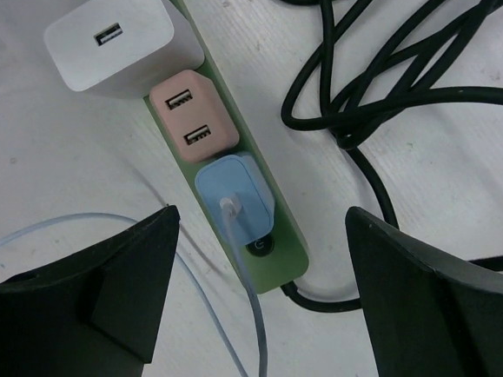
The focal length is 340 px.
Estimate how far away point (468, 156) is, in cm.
22.4
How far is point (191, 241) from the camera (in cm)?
24.3
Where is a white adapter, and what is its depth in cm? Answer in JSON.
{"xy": [119, 38], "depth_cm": 14.4}
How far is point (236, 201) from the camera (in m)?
0.162
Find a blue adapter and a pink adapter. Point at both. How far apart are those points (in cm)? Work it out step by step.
Blue adapter: pixel (234, 199), depth ~ 16.2 cm
Pink adapter: pixel (191, 116), depth ~ 15.8 cm
Gap across the image ~ 4.3 cm
Depth gap = 16.2 - 15.8 = 0.4 cm
Total distance = sqrt(gap across the image**2 + depth gap**2) = sqrt(4.3**2 + 0.4**2) = 4.3 cm
